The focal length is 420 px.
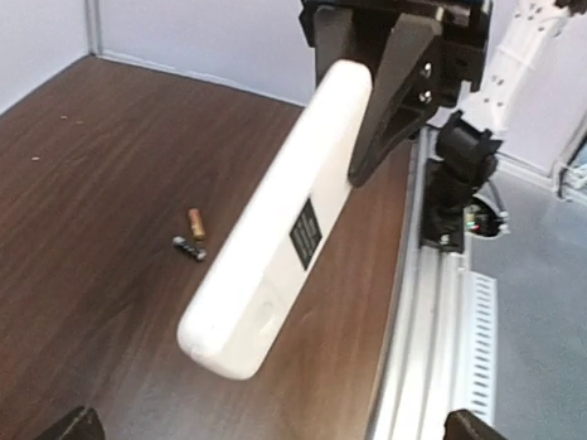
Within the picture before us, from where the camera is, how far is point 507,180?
698 mm

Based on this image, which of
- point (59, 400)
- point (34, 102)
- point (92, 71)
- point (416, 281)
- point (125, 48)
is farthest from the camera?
point (125, 48)

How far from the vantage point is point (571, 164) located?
0.690 metres

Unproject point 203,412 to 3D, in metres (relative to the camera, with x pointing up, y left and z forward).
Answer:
(-0.178, 0.081, 0.358)

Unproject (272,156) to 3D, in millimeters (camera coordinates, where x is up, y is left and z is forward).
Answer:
(95, 31, 634)

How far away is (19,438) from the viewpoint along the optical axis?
0.297m

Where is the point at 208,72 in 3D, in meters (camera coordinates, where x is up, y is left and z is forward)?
(0.305, 0.173, 0.827)

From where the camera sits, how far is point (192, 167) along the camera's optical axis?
1.927 ft

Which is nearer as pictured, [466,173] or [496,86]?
[496,86]

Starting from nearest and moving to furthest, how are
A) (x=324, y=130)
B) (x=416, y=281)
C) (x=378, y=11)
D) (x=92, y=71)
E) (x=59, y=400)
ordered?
(x=324, y=130) → (x=378, y=11) → (x=59, y=400) → (x=416, y=281) → (x=92, y=71)

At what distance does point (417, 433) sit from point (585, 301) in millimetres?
356

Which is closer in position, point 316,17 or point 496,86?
point 316,17

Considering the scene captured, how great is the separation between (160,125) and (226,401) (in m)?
0.452

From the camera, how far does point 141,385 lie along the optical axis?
14.33 inches

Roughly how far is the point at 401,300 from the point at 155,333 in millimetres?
280

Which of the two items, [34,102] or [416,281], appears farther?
[34,102]

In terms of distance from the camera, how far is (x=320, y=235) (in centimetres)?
16.9

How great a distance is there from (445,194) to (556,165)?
33.9 centimetres

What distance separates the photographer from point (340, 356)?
0.424 m

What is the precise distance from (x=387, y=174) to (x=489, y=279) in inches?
8.86

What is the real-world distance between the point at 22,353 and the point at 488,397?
19.49 inches

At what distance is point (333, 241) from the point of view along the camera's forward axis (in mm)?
534

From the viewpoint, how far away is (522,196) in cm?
67.5
